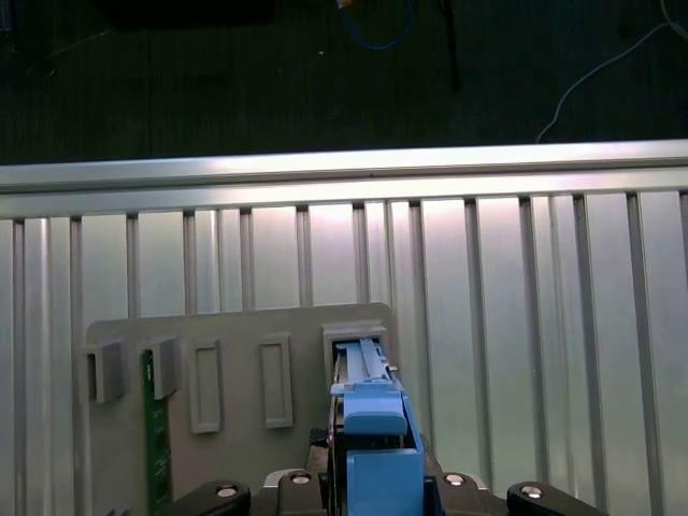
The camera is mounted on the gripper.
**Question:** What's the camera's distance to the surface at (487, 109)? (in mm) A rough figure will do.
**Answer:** about 1075 mm

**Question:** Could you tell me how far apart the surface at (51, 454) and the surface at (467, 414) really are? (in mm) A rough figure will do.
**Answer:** about 285 mm

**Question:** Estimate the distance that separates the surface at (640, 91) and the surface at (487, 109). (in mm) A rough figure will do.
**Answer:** about 431 mm

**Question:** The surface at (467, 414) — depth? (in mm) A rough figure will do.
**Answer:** about 295 mm

